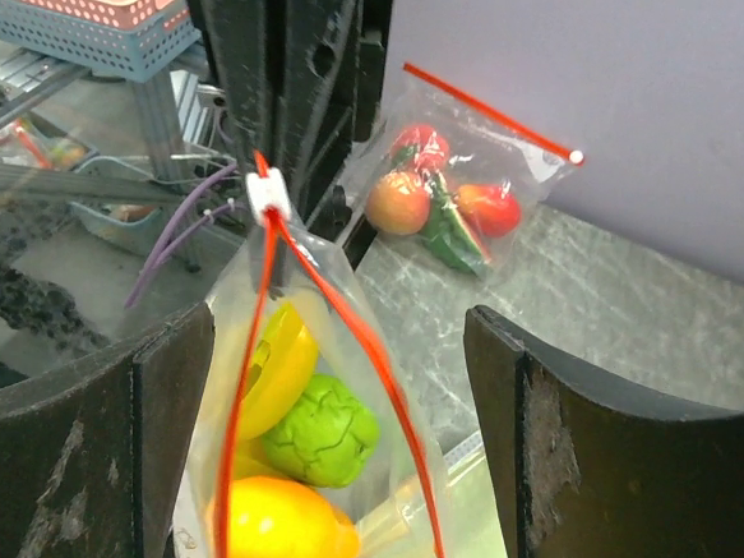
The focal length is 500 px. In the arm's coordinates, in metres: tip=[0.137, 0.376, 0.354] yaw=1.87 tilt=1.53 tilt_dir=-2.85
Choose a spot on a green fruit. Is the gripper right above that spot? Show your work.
Green fruit: pixel (320, 446)
Going straight down, the gripper lands at: (313, 457)
Offset right in the image ≈ 0.003 m
Offset up in the image ≈ 0.005 m
Image right, in the arm's axes = (cos(yaw), sin(yaw)) = (cos(1.87), sin(1.87)) = (-0.295, 0.956)
Image up, in the arm's axes = (-sin(yaw), cos(yaw)) = (-0.956, -0.295)
Move = offset right × image right + offset up × image up = 0.003 × (-0.295, 0.956) + 0.005 × (-0.956, -0.295) = (-0.006, 0.001) m
Target = tip + move = (0.137, 0.376) + (-0.006, 0.001) = (0.131, 0.377) m
Distance to move = √((-0.006)² + 0.001²) = 0.006 m
Lined up (within 0.02 m)? 0.006 < 0.02, so yes
